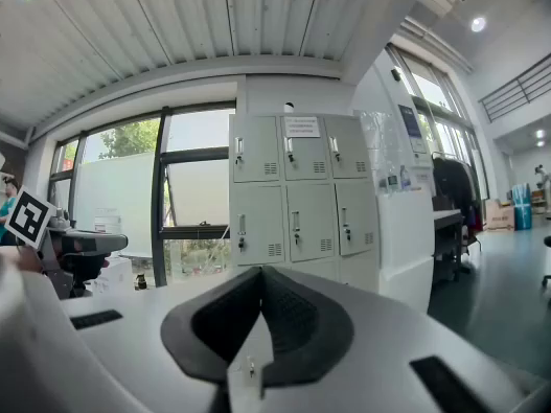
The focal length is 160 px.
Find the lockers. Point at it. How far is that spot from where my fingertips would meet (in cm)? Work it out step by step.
Where the fingertips would meet: at (252, 264), depth ~ 10.7 cm
Lockers: at (302, 203), depth ~ 86.3 cm
Ahead = object depth - fingertip depth = 86.3 - 10.7 = 75.6 cm
Right of the fingertips ~ 23.4 cm
Down from the fingertips ~ 2.1 cm
Total distance = sqrt(ahead**2 + right**2 + down**2) = sqrt(75.6**2 + 23.4**2 + 2.1**2) = 79.2 cm
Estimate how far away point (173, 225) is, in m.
1.593
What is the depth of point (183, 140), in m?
1.727
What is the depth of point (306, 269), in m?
0.804
